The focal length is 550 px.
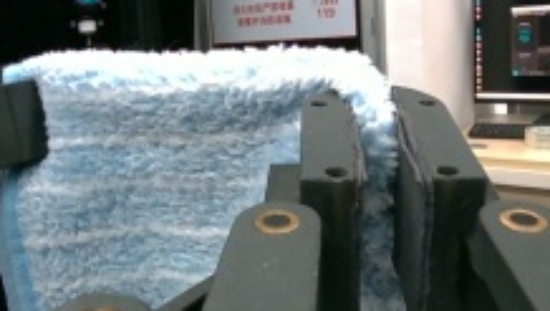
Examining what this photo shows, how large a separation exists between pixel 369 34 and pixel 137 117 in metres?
1.318

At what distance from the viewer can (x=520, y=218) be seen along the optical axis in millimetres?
72

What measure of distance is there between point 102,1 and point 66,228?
1.470 meters

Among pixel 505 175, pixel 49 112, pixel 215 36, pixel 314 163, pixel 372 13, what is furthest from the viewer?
pixel 215 36

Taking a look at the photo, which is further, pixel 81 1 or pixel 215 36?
pixel 215 36

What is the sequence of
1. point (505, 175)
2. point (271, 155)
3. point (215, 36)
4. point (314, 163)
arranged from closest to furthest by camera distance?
1. point (314, 163)
2. point (271, 155)
3. point (505, 175)
4. point (215, 36)

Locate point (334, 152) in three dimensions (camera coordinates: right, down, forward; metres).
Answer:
(0.009, -0.001, 0.086)

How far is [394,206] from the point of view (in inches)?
3.76

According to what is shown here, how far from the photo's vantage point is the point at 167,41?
154.9cm

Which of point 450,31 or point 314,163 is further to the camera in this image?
point 450,31

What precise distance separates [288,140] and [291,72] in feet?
0.058

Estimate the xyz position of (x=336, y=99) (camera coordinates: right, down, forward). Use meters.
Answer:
(0.013, -0.012, 0.116)

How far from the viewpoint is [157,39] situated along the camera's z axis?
152.3 cm

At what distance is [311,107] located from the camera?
11.0 cm

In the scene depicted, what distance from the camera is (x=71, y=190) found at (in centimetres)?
15.3

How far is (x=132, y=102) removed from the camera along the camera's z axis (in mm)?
160

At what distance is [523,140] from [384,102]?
1485 millimetres

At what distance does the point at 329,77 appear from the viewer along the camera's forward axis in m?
0.125

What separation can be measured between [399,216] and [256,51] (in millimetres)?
72

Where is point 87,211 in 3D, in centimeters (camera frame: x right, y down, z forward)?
(-4.7, 1.4, 14.7)

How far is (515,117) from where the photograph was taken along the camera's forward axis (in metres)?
1.690

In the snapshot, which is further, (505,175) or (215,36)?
(215,36)

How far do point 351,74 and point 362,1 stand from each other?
134.9cm
